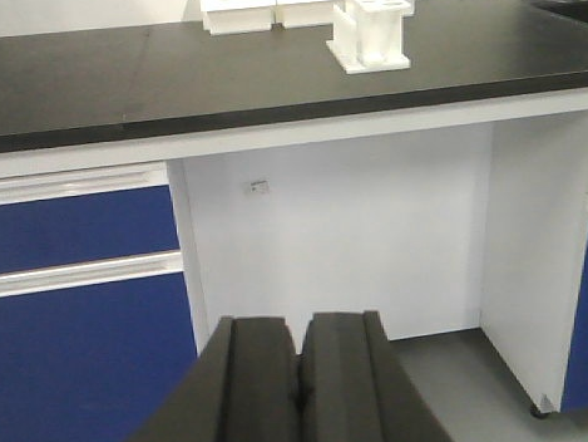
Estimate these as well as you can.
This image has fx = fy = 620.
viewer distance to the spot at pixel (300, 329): 149.8 cm
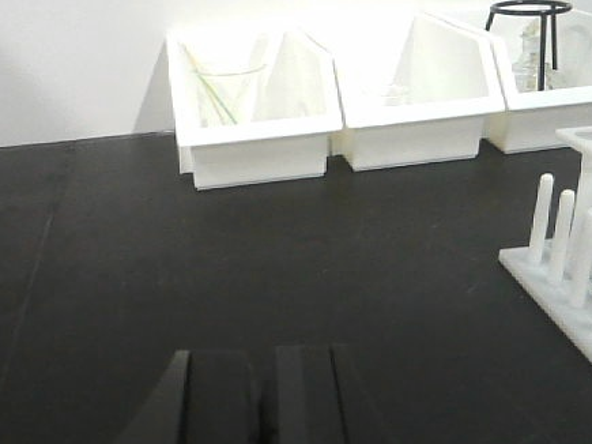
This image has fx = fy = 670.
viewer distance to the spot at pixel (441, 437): 35.5 cm
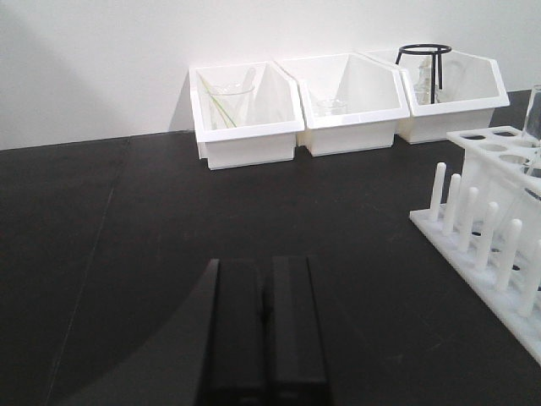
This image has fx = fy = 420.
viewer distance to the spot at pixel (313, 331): 8.3 cm
